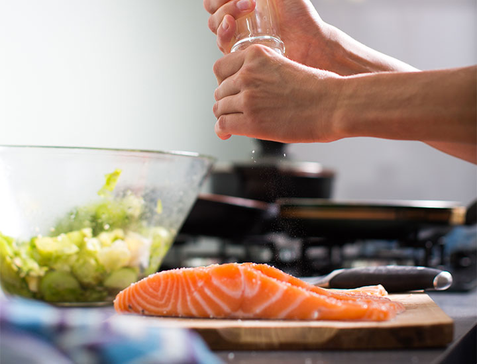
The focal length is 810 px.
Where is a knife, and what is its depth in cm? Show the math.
Position in the image: (386, 278)
Edges: (301, 278), (451, 277)
Apparent size = sqrt((451 - 301)^2 + (278 - 277)^2) = 150 px
Actual size: about 13.0 cm
Distance = focal length * actual size / apparent size = 810 * 13.0 / 150 = 70.2 cm
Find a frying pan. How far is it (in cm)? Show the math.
Position in the image: (366, 217)
Edges: (279, 218), (464, 217)
Apparent size = sqrt((464 - 279)^2 + (218 - 217)^2) = 185 px
Actual size: about 25.8 cm
Distance = focal length * actual size / apparent size = 810 * 25.8 / 185 = 113.0 cm
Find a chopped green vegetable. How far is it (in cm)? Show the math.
Position in the image: (110, 182)
Edges: (101, 195), (118, 169)
Apparent size = sqrt((118 - 101)^2 + (195 - 169)^2) = 31 px
Actual size: about 2.7 cm
Distance = focal length * actual size / apparent size = 810 * 2.7 / 31 = 70.5 cm
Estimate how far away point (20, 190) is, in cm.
70.2
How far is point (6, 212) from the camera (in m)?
0.698
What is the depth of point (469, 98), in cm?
56.5
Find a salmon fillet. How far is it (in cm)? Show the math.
Position in the image: (247, 296)
Edges: (122, 290), (402, 306)
Apparent size = sqrt((402 - 122)^2 + (306 - 290)^2) = 280 px
Actual size: about 20.8 cm
Distance = focal length * actual size / apparent size = 810 * 20.8 / 280 = 60.2 cm
